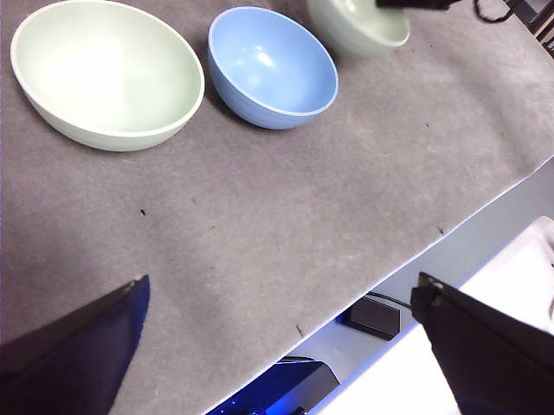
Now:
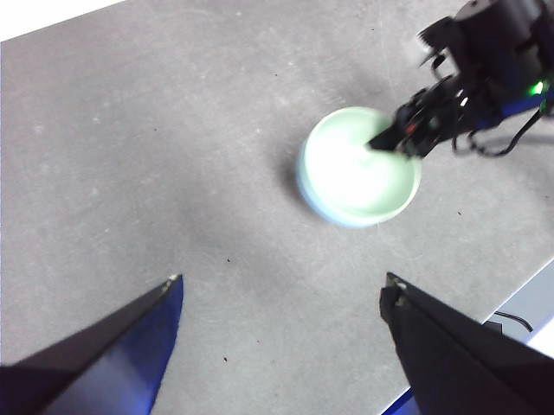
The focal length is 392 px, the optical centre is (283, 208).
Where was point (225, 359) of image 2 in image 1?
[142, 211]
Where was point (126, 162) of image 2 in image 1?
out of view
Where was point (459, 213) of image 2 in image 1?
[427, 124]
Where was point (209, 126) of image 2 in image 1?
out of view
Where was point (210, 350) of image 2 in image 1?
[122, 197]
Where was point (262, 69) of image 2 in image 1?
out of view
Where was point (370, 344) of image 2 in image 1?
[335, 230]
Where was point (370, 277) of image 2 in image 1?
[338, 162]
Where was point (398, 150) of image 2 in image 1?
[394, 11]
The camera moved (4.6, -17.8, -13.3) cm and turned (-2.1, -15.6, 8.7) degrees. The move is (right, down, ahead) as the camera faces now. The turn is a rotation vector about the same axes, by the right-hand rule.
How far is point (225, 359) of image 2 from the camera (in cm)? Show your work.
In image 1: (142, 211)
Lens distortion: small
Corrected for the turn = (142, 211) rotated by (2.1, 15.6, -8.7) degrees = (255, 209)
Disparity in y = 209 − 359 = -150 px
Pixels from centre = 209 − 208 = 1 px
Depth = (focal length × move down − pixels from centre × move ahead) ÷ disparity = (392 × (-17.8) − 1 × (-13.3)) ÷ (-150) = (-6977.6 − (-13.3)) ÷ (-150) = -6964.3 ÷ (-150) = 46.4 cm
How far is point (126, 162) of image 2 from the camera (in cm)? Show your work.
In image 1: out of view, so can't triangulate
Depth by eye ≈ 57.7 cm
